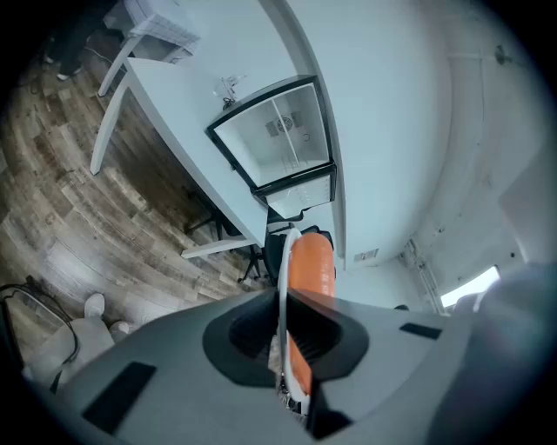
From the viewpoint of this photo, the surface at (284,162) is 75.2 cm away.
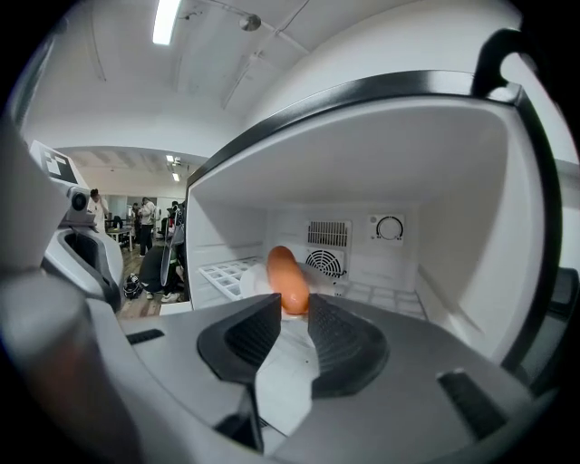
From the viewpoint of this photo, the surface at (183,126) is 155.6 cm away.
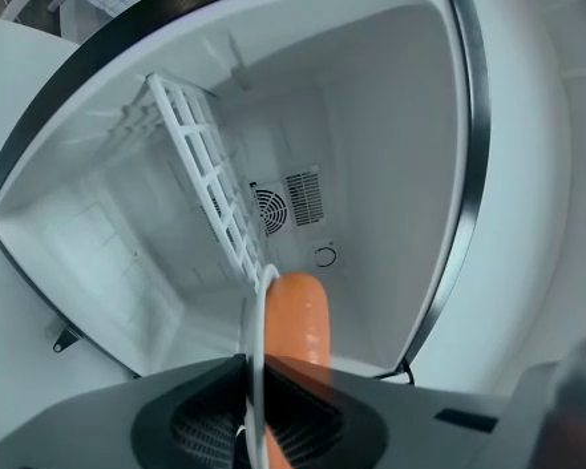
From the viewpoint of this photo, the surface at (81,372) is 15.9 cm away.
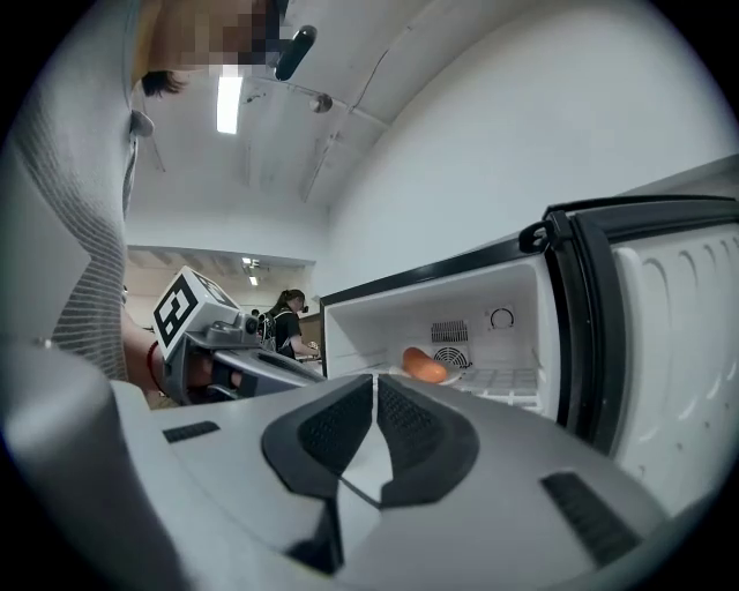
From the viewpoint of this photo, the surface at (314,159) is 205.9 cm away.
